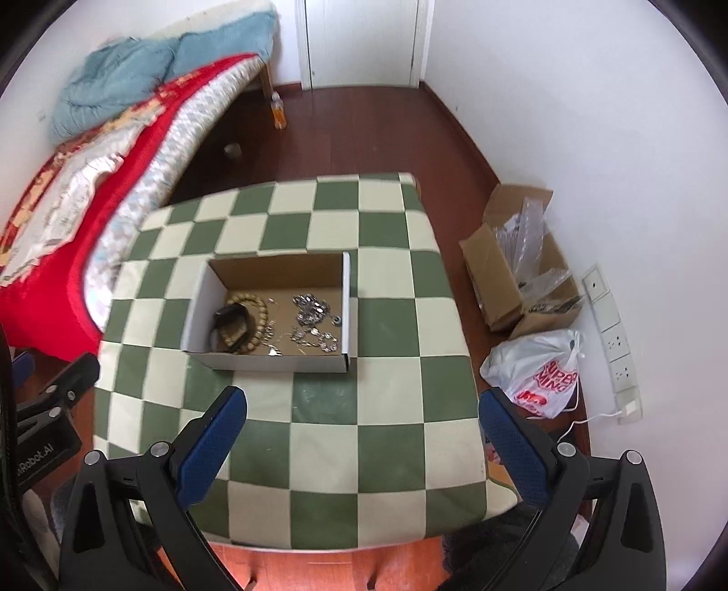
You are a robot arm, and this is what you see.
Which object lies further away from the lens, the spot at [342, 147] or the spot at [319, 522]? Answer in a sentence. The spot at [342, 147] lies farther out.
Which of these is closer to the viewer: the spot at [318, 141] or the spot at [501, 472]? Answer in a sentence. The spot at [501, 472] is nearer.
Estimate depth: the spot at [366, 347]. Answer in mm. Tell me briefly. 340mm from the camera.
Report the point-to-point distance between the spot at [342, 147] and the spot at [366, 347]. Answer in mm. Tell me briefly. Around 1272mm.
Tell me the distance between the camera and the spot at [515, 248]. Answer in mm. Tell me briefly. Depth: 809mm.
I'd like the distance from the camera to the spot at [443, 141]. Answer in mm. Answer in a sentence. The camera is 1334mm from the spot at [443, 141].
